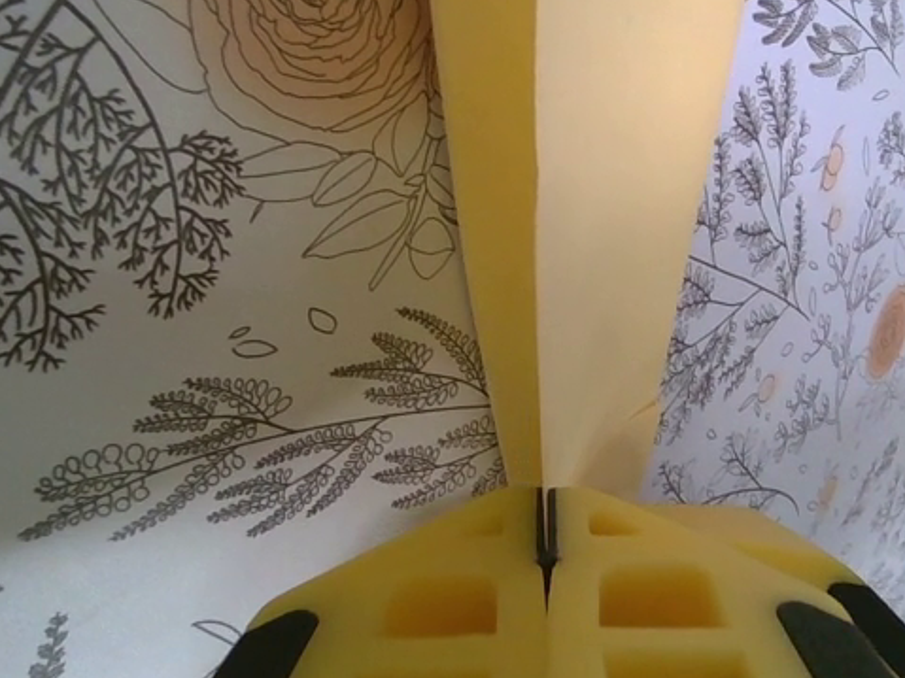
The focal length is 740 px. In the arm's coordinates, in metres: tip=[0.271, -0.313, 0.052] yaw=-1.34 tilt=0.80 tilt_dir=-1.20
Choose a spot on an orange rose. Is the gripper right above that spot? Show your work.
Orange rose: pixel (892, 325)
Going straight down, the gripper lands at: (380, 416)
Error right in the picture ≈ 0.225 m
Error up in the picture ≈ -0.061 m, after correcting for the viewing angle (in raw pixels, the point is above the landing spot)
Picture right, in the arm's axes = (cos(yaw), sin(yaw)) = (cos(-1.34), sin(-1.34)) = (0.229, -0.973)
Picture up, in the arm's axes = (-sin(yaw), cos(yaw)) = (0.973, 0.229)
Move = error right × picture right + error up × picture up = 0.225 × (0.229, -0.973) + (-0.061) × (0.973, 0.229) = (-0.008, -0.233) m
New position = tip + move = (0.271, -0.313) + (-0.008, -0.233) = (0.263, -0.546) m
Length of the move = √((-0.008)² + (-0.233)²) = 0.233 m
Lined up (within 0.02 m)? 0.233 ≥ 0.02, so no
